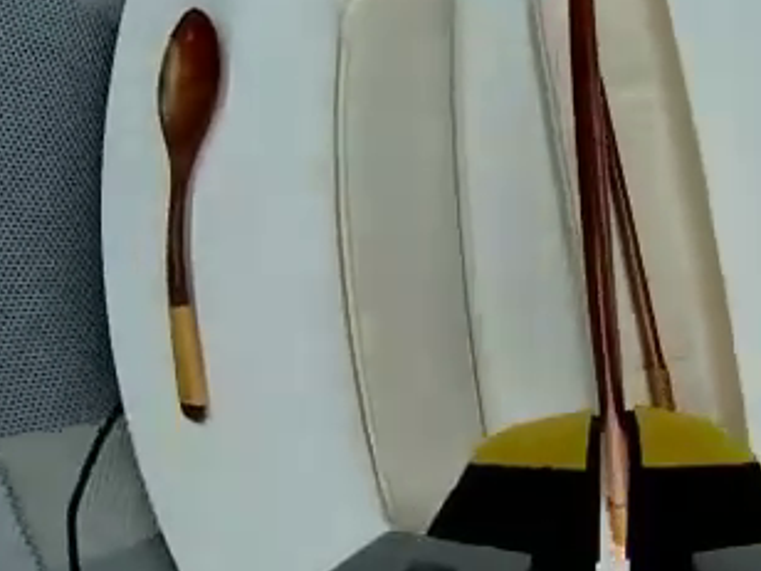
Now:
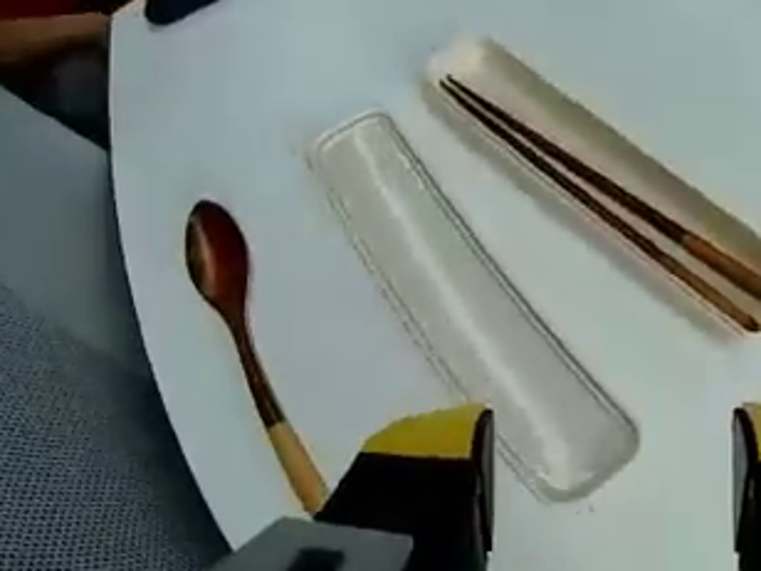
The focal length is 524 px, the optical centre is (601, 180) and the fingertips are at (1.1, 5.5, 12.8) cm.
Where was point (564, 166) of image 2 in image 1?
[607, 175]
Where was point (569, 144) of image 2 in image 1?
[641, 148]
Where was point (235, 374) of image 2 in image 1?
[161, 230]
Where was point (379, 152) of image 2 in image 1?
[416, 35]
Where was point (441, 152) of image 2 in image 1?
[491, 69]
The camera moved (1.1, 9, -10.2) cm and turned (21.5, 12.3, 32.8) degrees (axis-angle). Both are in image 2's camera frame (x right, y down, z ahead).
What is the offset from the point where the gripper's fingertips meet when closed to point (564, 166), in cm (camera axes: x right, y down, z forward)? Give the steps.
Match in image 1: (607, 175)
Lens distortion: small
Without the rotation = (607, 175) rotated by (-21.5, -12.3, -32.8) degrees = (550, 403)
Shift in y = 403 - 166 = 237 px
Pixels from centre = 403 - 180 = 223 px
Depth = (focal length * move down - pixels from centre * move ahead) / shift = (524 * 9 - 223 * (-10.2)) / 237 = (4716 - (-2274.6)) / 237 = 6990.6 / 237 = 29.5 cm
Right of the camera = (x - centre x) * depth / focal length = (564 - 601) * 29.5 / 524 = -2.1 cm
Down from the camera = (y - centre y) * depth / focal length = (166 - 180) * 29.5 / 524 = -0.8 cm
Offset = (right, down, depth) - fingertips = (-2.1, -0.8, 29.5) - (1.1, 5.5, 12.8) = (-3.2, -6.3, 16.7) cm
Would closing now pinch that exact spot? no
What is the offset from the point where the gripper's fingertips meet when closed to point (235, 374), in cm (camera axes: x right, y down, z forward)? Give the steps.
Match in image 1: (161, 230)
Lens distortion: too large to triangulate
Depth by eye ~ 20.2 cm
Right of the camera ~ -18.3 cm
Down from the camera ~ 9.7 cm
Offset = (right, down, depth) - fingertips = (-18.3, 9.7, 20.2) - (1.1, 5.5, 12.8) = (-19.4, 4.2, 7.4) cm
Would closing now pinch that exact spot? no
